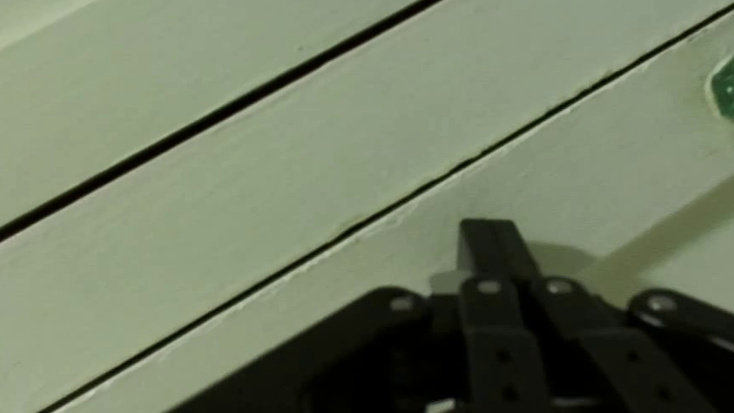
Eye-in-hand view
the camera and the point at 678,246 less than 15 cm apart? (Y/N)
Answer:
N.
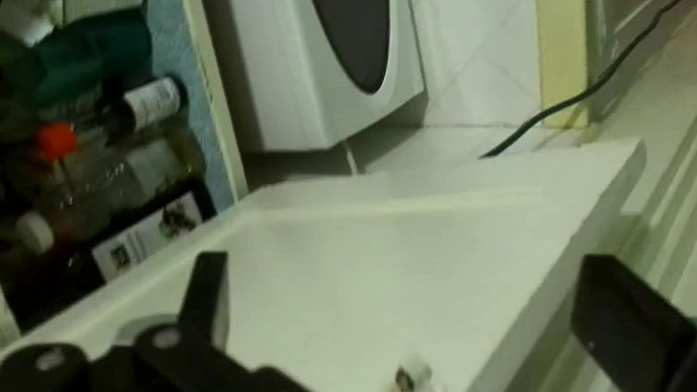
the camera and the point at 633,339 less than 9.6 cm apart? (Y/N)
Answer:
N.
